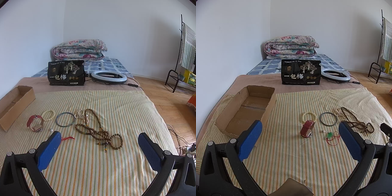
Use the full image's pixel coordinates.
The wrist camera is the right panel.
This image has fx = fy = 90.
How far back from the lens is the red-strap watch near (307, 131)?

In this image, the depth of the red-strap watch near (307, 131) is roughly 25.3 cm.

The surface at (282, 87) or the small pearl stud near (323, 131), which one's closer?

Depth-wise, of the small pearl stud near (323, 131) and the surface at (282, 87), the nearer is the small pearl stud near (323, 131).

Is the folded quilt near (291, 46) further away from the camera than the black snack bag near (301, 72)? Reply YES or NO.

YES.

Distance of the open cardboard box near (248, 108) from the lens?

The picture puts the open cardboard box near (248, 108) at a depth of 37.8 cm.

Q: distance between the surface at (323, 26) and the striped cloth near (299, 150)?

The vector from the surface at (323, 26) to the striped cloth near (299, 150) has a length of 184.5 cm.

